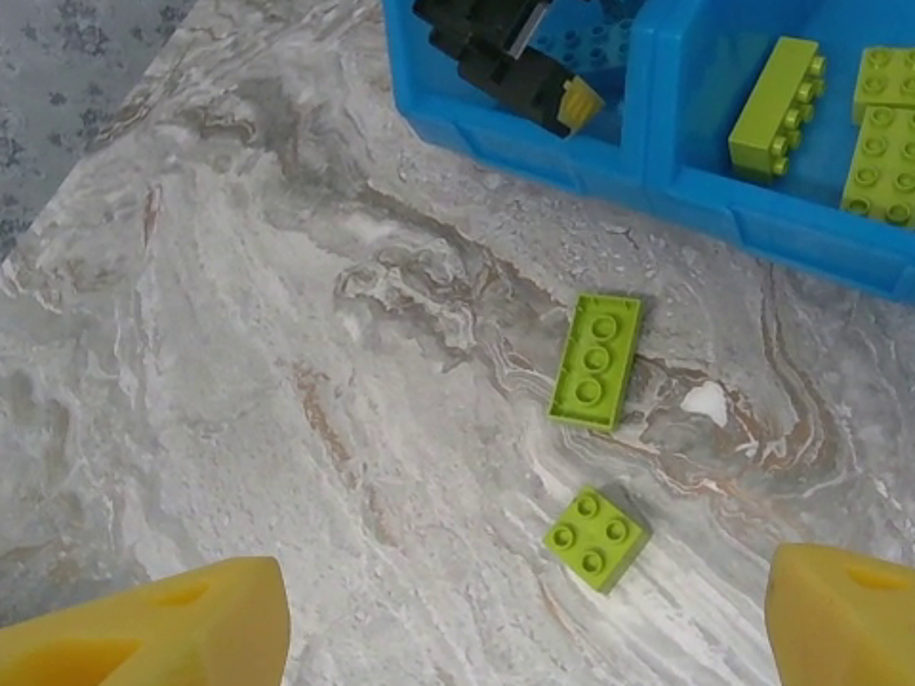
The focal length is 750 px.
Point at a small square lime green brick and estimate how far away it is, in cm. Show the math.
Position in the image: (597, 536)
Edges: (562, 513), (627, 565)
Apparent size = √((627 - 562)² + (565 - 513)²) = 83 px
Physical size ≈ 3.4 cm
Depth = focal length × physical size / apparent size = 750 × 3.4 / 83 = 30.7 cm
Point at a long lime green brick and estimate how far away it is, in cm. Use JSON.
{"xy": [597, 359], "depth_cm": 35.1}
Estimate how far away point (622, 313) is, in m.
0.356
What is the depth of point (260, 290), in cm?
45.7
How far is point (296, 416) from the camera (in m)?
0.409
